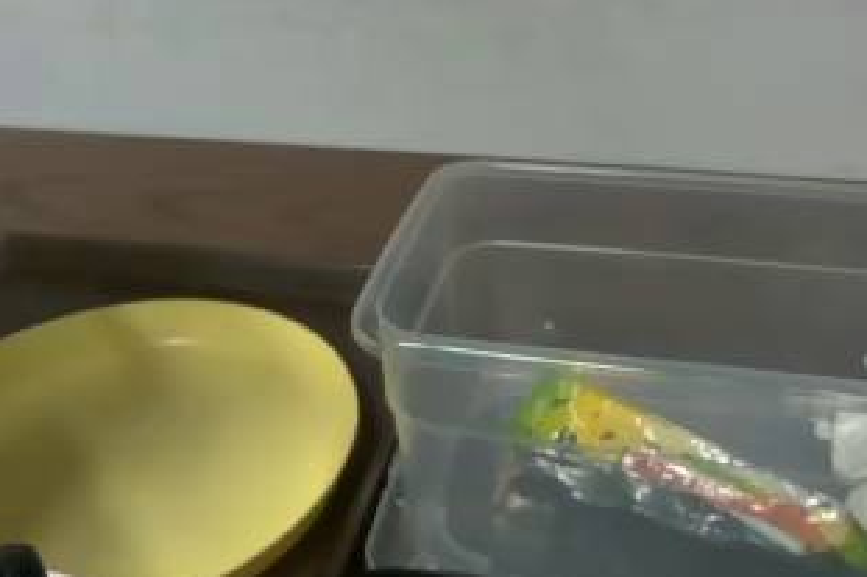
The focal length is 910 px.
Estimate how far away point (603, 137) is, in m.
0.60
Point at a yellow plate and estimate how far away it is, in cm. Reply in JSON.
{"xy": [132, 439], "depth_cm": 36.5}
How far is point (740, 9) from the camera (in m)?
0.55
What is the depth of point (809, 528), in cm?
28.0
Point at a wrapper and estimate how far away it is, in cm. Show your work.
Location: (628, 461)
Endpoints: (519, 410), (825, 553)
Size in the image = √((825 - 519)² + (553 - 410)²) = 338 px
True size ≈ 10.5 cm
Depth = focal length · true size / size in the image = 910 · 10.5 / 338 = 28.3 cm
